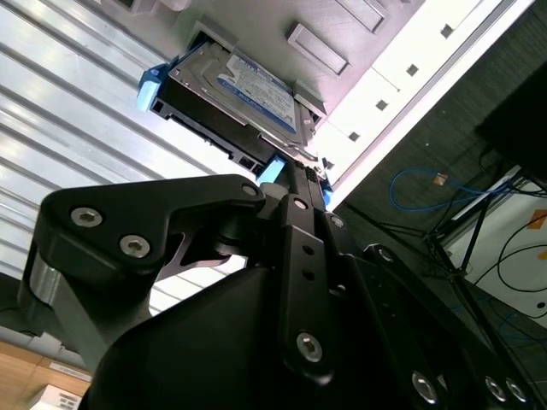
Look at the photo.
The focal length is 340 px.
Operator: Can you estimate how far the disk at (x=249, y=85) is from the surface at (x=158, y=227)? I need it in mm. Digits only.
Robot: 168
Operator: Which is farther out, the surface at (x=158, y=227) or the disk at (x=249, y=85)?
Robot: disk at (x=249, y=85)
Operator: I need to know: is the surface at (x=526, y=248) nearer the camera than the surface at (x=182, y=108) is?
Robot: nope
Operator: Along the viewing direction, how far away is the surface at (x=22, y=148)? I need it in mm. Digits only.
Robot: 353
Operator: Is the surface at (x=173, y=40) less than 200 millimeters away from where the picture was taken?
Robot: nope
